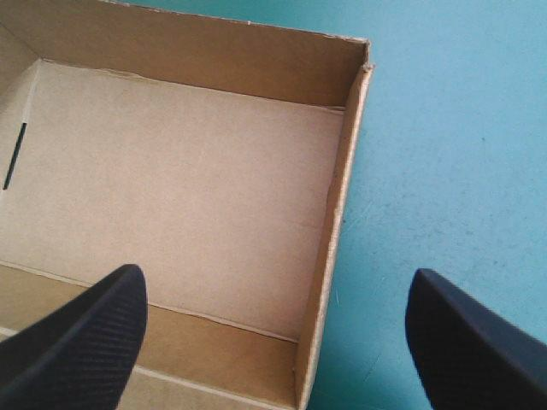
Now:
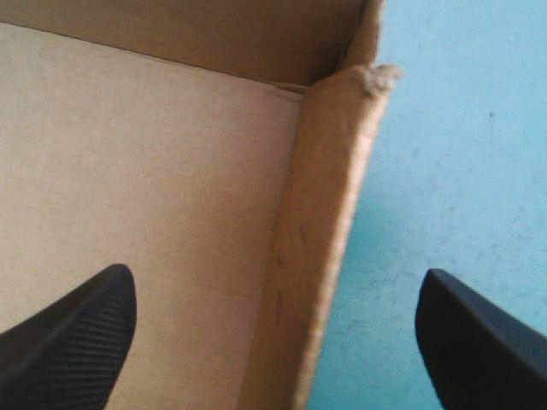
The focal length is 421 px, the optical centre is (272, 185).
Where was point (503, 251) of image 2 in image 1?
[498, 218]
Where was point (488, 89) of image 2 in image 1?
[481, 124]
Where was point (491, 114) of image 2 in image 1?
[483, 138]
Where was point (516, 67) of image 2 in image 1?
[497, 112]
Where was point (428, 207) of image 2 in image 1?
[449, 190]
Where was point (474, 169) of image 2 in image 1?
[476, 168]
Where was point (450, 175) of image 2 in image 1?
[462, 171]
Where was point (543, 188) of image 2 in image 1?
[519, 180]
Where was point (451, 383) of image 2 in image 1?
on the gripper
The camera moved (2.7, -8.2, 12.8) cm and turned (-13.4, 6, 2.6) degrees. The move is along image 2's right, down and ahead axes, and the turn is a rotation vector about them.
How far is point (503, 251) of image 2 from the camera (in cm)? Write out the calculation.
In image 1: (498, 218)
Lens distortion: small
With the camera's turn undone = (498, 218) rotated by (13.4, -6, -2.6) degrees = (445, 111)
Shift in y = 111 - 251 = -140 px
Pixels from centre = 111 - 185 = -74 px
Depth = (focal length · move down - pixels from centre · move ahead) / shift = (421 · (-8.2) - (-74) · 12.8) / (-140) = (-3452.2 - (-947.2)) / (-140) = -2505 / (-140) = 17.9 cm
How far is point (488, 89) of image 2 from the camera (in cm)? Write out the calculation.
In image 1: (481, 124)
Lens distortion: small
With the camera's turn undone = (481, 124) rotated by (13.4, -6, -2.6) degrees = (435, 14)
Shift in y = 14 - 89 = -75 px
Pixels from centre = 14 - 185 = -171 px
Depth = (focal length · move down - pixels from centre · move ahead) / shift = (421 · (-8.2) - (-171) · 12.8) / (-75) = (-3452.2 - (-2188.8)) / (-75) = -1263.4 / (-75) = 16.8 cm
